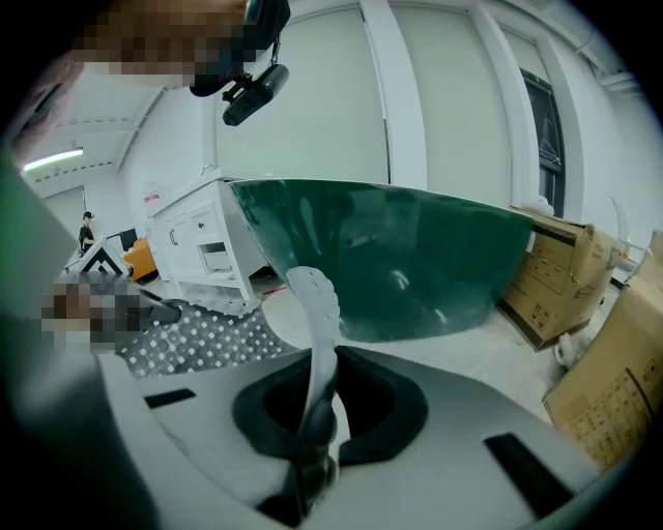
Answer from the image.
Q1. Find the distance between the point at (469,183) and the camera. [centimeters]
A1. 85.2 centimeters

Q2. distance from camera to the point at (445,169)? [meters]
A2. 0.871 meters

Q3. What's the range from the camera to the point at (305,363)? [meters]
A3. 0.079 meters

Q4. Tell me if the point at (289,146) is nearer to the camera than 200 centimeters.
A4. yes

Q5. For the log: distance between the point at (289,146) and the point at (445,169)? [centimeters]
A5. 122.5 centimeters

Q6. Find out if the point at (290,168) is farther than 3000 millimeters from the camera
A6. no

